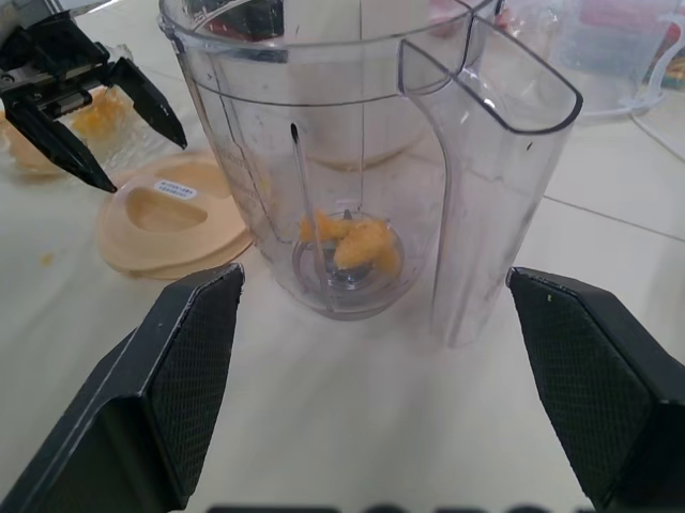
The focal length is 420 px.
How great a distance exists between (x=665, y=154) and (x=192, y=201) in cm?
40.5

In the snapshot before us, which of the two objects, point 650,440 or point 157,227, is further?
point 157,227

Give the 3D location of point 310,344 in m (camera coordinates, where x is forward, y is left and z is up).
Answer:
(0.260, 0.016, -0.055)

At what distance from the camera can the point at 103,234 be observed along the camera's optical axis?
0.316 m

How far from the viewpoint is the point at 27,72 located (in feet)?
0.846

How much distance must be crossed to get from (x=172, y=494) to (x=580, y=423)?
6.8 cm

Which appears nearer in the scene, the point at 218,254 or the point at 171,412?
the point at 171,412

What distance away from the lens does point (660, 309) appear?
0.261 metres

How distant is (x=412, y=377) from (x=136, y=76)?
298 mm

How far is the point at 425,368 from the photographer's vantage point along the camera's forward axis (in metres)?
0.242

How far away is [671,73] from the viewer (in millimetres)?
433

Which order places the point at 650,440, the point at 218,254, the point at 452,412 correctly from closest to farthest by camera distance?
the point at 650,440 < the point at 452,412 < the point at 218,254

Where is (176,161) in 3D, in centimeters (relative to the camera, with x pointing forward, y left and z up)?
(36.0, 13.7, 8.0)

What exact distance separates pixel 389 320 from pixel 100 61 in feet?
0.880

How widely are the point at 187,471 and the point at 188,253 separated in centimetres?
25.4

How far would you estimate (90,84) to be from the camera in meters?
0.305

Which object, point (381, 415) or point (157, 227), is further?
point (157, 227)

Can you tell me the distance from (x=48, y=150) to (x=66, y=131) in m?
0.017

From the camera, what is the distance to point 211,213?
327 mm

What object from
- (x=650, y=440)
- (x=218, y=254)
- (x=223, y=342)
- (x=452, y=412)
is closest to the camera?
(x=650, y=440)

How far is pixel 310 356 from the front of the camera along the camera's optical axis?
255 mm

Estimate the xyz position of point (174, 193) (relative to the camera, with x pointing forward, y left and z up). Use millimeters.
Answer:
(336, 129, 49)

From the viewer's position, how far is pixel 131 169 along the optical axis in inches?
15.56
